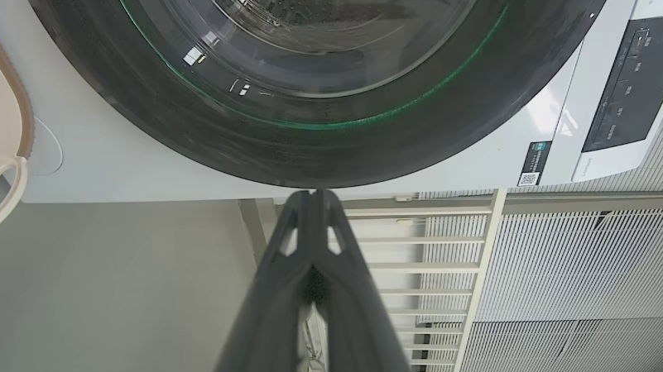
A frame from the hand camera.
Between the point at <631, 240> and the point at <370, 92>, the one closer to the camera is the point at <370, 92>.
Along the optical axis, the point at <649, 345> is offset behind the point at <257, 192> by 1.8 m.
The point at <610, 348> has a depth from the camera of 2.3 m.
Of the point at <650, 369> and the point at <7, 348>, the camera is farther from the point at <650, 369>.
